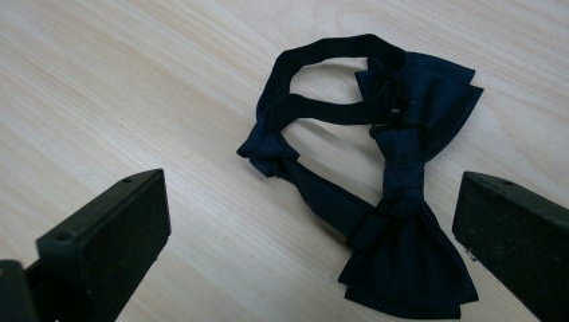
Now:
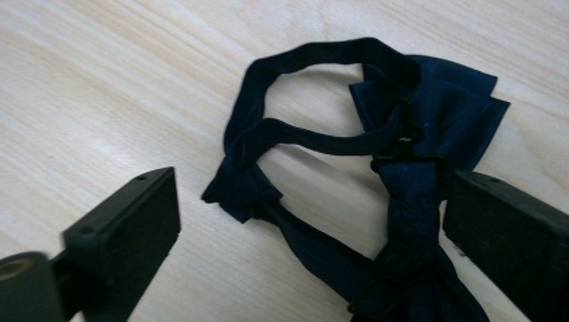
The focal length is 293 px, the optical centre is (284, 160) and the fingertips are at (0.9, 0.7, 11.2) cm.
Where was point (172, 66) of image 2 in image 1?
[219, 58]
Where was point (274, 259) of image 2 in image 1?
[290, 212]
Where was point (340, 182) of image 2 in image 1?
[347, 151]
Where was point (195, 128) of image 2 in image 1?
[234, 105]
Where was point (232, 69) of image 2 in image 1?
[266, 61]
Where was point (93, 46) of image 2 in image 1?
[161, 42]
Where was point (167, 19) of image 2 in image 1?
[218, 23]
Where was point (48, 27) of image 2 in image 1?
[131, 29]
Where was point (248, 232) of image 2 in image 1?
[270, 189]
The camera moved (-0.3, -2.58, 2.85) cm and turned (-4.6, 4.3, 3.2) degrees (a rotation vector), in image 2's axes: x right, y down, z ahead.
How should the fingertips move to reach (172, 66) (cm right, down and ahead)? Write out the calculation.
In image 1: (219, 58)
Lens distortion: small
Corrected for the turn = (219, 58) rotated by (4.6, -4.3, -3.2) degrees = (186, 33)
Shift in y = 33 - 66 = -33 px
Pixels from centre = 33 - 160 = -127 px
Depth = (focal length * move down - pixels from centre * move ahead) / shift = (293 * (-2.58) - (-127) * 2.85) / (-33) = (-755.94 - (-361.95)) / (-33) = -393.99 / (-33) = 11.9 cm
Right of the camera = (x - centre x) * depth / focal length = (172 - 284) * 11.9 / 293 = -4.5 cm
Down from the camera = (y - centre y) * depth / focal length = (66 - 160) * 11.9 / 293 = -3.8 cm
Offset = (right, down, depth) - fingertips = (-4.5, -3.8, 11.9) - (0.9, 0.7, 11.2) = (-5.4, -4.5, 0.7) cm
Would the fingertips close on that exact spot? no
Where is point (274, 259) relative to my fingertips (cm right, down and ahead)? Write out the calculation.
In image 1: (290, 212)
Lens distortion: small
Corrected for the turn = (290, 212) rotated by (4.6, -4.3, -3.2) degrees = (270, 188)
Shift in y = 188 - 259 = -71 px
Pixels from centre = 188 - 160 = 28 px
Depth = (focal length * move down - pixels from centre * move ahead) / shift = (293 * (-2.58) - 28 * 2.85) / (-71) = (-755.94 - 79.8) / (-71) = -835.74 / (-71) = 11.8 cm
Right of the camera = (x - centre x) * depth / focal length = (274 - 284) * 11.8 / 293 = -0.4 cm
Down from the camera = (y - centre y) * depth / focal length = (259 - 160) * 11.8 / 293 = 4.0 cm
Offset = (right, down, depth) - fingertips = (-0.4, 4.0, 11.8) - (0.9, 0.7, 11.2) = (-1.3, 3.3, 0.6) cm
Would the fingertips close on that exact spot? no
